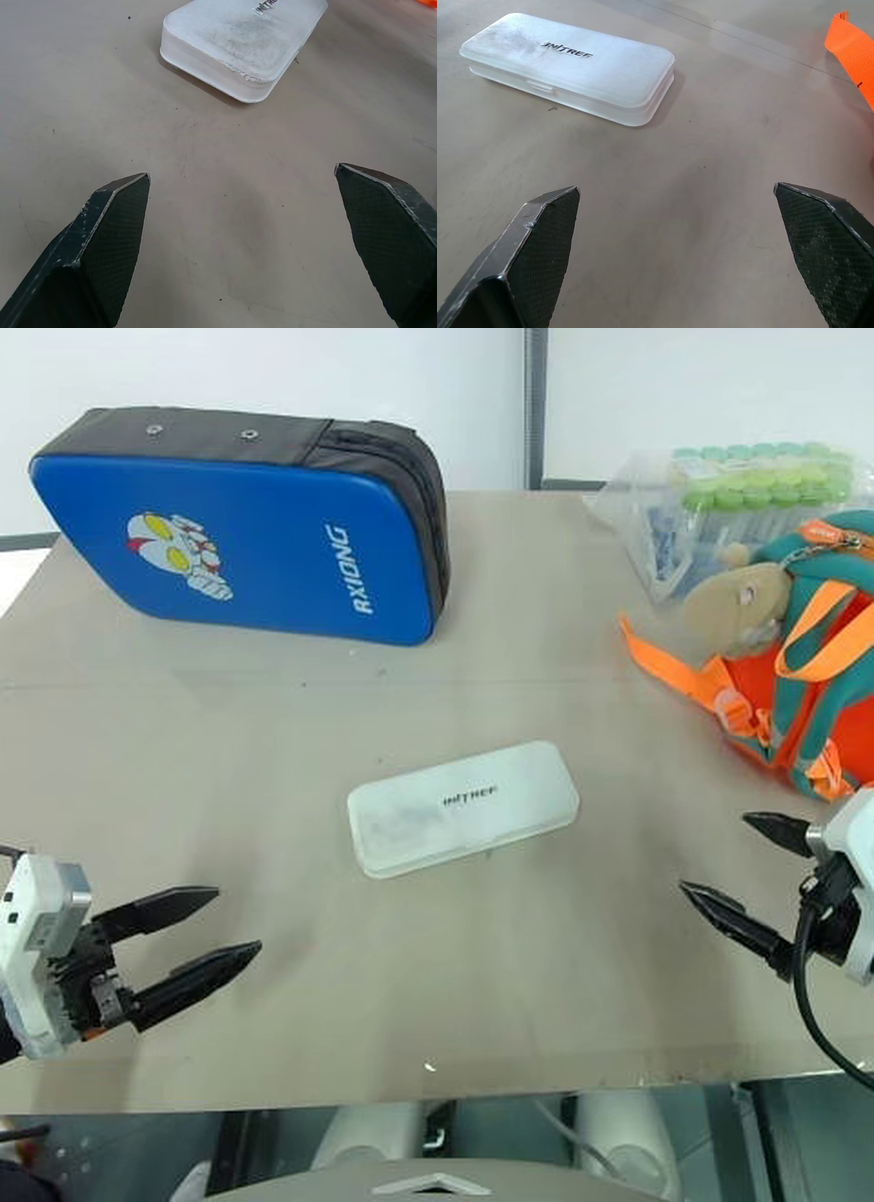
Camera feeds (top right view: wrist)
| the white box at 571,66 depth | 0.195 m |
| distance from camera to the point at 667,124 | 0.195 m |
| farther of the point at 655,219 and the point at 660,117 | the point at 660,117 |
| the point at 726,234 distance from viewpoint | 0.146 m |
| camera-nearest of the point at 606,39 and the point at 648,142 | the point at 648,142 |
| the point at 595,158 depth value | 0.176 m |
